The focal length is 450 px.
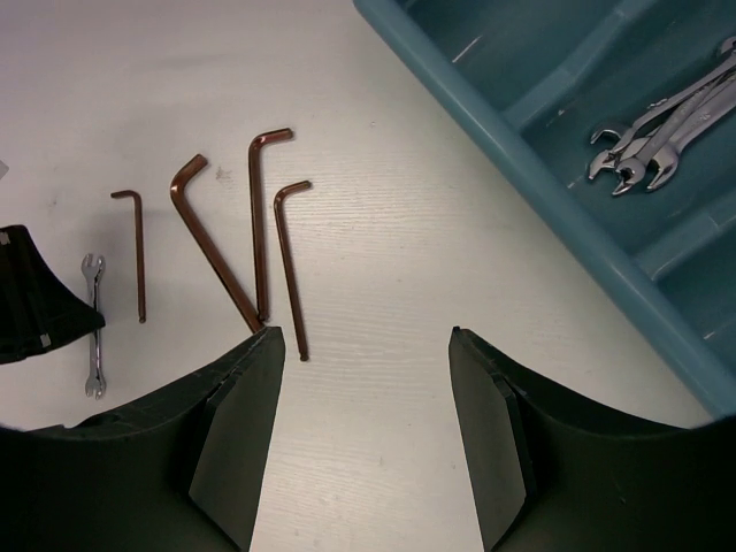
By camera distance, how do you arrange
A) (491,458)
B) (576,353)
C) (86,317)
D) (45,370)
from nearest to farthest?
(491,458) < (576,353) < (86,317) < (45,370)

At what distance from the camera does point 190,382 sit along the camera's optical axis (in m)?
0.096

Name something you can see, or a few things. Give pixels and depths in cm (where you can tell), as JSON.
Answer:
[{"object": "teal tray", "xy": [541, 160]}, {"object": "hex keys", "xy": [259, 230], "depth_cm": 38.2}]

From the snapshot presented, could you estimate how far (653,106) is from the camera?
30.0cm

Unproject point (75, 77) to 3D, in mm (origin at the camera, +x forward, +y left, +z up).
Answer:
(454, 293, 199)

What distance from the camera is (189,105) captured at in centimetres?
41.4

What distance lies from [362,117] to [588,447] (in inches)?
13.69

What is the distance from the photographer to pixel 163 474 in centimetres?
6.4

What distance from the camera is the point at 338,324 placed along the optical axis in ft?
1.180

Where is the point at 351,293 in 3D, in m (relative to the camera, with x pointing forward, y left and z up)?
(0.359, 0.010, -0.016)

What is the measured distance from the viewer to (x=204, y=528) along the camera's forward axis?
80 millimetres

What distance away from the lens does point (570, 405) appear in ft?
0.265

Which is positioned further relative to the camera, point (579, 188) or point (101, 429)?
point (579, 188)

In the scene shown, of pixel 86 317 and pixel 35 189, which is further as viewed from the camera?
pixel 35 189

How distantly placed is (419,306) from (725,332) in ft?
0.646

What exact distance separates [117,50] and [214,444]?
0.488 metres

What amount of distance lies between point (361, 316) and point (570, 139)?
0.198 m

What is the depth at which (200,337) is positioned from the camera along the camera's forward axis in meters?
0.392
